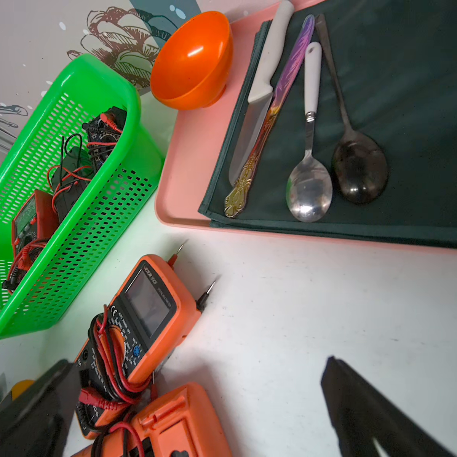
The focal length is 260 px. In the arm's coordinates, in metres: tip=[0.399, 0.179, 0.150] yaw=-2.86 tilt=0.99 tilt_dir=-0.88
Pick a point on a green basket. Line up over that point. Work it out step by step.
Green basket: pixel (75, 254)
Going straight down, the gripper lands at: (290, 359)
Offset right in the picture ≈ -0.230 m
Offset up in the picture ≈ 0.103 m
Picture right, in the arm's axes = (cos(yaw), sin(yaw)) = (cos(-2.86), sin(-2.86)) = (-0.961, -0.278)
Picture up, in the arm's axes = (-sin(yaw), cos(yaw)) = (0.278, -0.961)
Move = offset right × picture right + offset up × picture up = -0.230 × (-0.961, -0.278) + 0.103 × (0.278, -0.961) = (0.250, -0.035) m
New position = tip + move = (0.399, 0.179) + (0.250, -0.035) = (0.649, 0.144) m
Distance to move = √(0.250² + (-0.035)²) = 0.252 m
Already lined up (within 0.02 m)? 0.252 ≥ 0.02, so no
